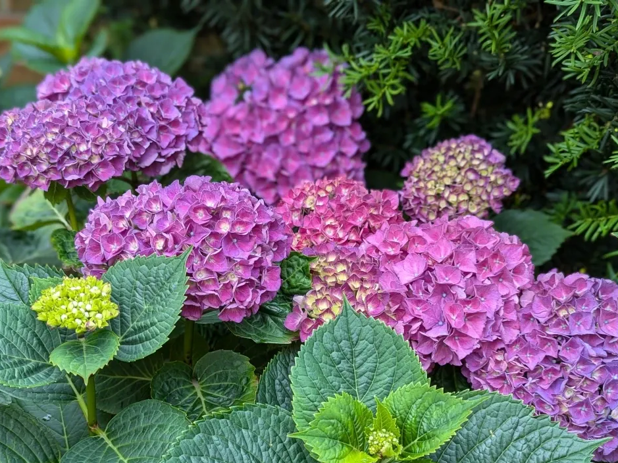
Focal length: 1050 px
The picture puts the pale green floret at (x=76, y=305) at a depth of 714 mm.
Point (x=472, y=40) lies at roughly 964 mm from the camera.
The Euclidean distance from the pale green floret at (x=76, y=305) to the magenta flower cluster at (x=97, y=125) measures 180 mm.
